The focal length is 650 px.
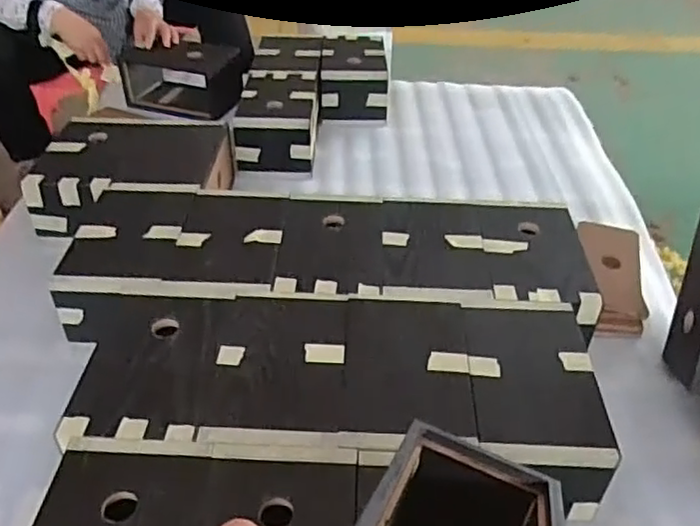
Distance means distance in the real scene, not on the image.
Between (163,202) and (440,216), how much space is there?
0.400 m

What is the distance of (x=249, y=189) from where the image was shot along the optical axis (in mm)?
1185

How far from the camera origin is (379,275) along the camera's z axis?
0.818m

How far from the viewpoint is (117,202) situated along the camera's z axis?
3.113 ft

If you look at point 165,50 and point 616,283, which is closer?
point 616,283

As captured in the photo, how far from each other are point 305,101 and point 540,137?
51.6cm

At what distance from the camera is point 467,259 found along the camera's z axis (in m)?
0.858

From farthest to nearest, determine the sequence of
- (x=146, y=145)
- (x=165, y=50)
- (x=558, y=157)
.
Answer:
1. (x=165, y=50)
2. (x=558, y=157)
3. (x=146, y=145)

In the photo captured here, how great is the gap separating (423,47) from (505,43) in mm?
343

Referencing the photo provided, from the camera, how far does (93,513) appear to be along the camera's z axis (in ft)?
1.838

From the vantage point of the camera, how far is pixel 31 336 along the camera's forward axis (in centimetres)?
85.6

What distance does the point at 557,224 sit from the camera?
917mm

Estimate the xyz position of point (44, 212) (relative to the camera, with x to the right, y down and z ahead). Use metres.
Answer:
(-0.472, -0.078, 1.019)

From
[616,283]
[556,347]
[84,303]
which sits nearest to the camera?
[556,347]

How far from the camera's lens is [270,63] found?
1455mm

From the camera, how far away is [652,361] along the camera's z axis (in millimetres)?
870

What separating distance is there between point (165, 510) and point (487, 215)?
59.7 cm

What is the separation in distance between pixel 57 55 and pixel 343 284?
1.095 meters

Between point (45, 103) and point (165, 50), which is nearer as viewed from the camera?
point (165, 50)

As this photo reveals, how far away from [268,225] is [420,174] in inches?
17.34

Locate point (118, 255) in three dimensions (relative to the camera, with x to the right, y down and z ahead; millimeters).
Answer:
(-299, -10, 849)

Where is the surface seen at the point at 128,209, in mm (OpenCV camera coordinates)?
(-314, -76, 931)
